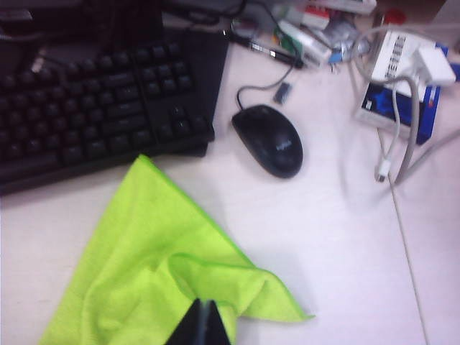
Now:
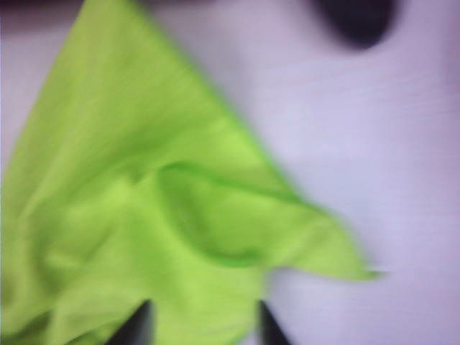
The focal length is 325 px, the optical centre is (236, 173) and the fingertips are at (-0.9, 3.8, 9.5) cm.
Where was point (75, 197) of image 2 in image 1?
[118, 282]
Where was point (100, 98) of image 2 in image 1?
[137, 219]
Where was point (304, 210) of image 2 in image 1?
[256, 272]
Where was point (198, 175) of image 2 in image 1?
[193, 259]
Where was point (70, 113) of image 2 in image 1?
[118, 230]
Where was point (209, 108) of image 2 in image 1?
[199, 219]
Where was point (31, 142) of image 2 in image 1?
[94, 250]
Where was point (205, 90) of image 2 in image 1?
[196, 209]
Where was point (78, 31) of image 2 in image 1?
[126, 182]
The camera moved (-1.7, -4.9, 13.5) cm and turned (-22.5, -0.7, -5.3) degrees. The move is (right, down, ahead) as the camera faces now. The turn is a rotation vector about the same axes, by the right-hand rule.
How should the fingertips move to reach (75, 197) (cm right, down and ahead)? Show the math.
Match in image 1: (118, 282)
Lens distortion: small
Without the rotation = (118, 282) rotated by (22.5, 0.7, 5.3) degrees = (124, 140)
Shift in y = 140 - 197 = -57 px
Pixels from centre = 140 - 173 = -33 px
Depth = (focal length * move down - pixels from centre * move ahead) / shift = (325 * (-4.9) - (-33) * 13.5) / (-57) = (-1592.5 - (-445.5)) / (-57) = -1147 / (-57) = 20.1 cm
Right of the camera = (x - centre x) * depth / focal length = (75 - 236) * 20.1 / 325 = -10.0 cm
Down from the camera = (y - centre y) * depth / focal length = (197 - 173) * 20.1 / 325 = 1.5 cm
Offset = (right, down, depth) - fingertips = (-10.0, 1.5, 20.1) - (-0.9, 3.8, 9.5) = (-9.1, -2.3, 10.6) cm
Would the fingertips close on that exact spot? no
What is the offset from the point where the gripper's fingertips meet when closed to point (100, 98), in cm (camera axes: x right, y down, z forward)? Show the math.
Match in image 1: (137, 219)
Lens distortion: small
Without the rotation = (137, 219) rotated by (22.5, 0.7, 5.3) degrees = (141, 80)
Shift in x = 141 - 100 = 41 px
Pixels from centre = 141 - 236 = -95 px
Depth = (focal length * move right - pixels from centre * move ahead) / shift = (325 * (-1.7) - (-95) * 13.5) / 41 = (-552.5 - (-1282.5)) / 41 = 730 / 41 = 17.8 cm
Right of the camera = (x - centre x) * depth / focal length = (100 - 236) * 17.8 / 325 = -7.4 cm
Down from the camera = (y - centre y) * depth / focal length = (98 - 173) * 17.8 / 325 = -4.1 cm
Offset = (right, down, depth) - fingertips = (-7.4, -4.1, 17.8) - (-0.9, 3.8, 9.5) = (-6.5, -7.9, 8.3) cm
Would the fingertips close on that exact spot? no
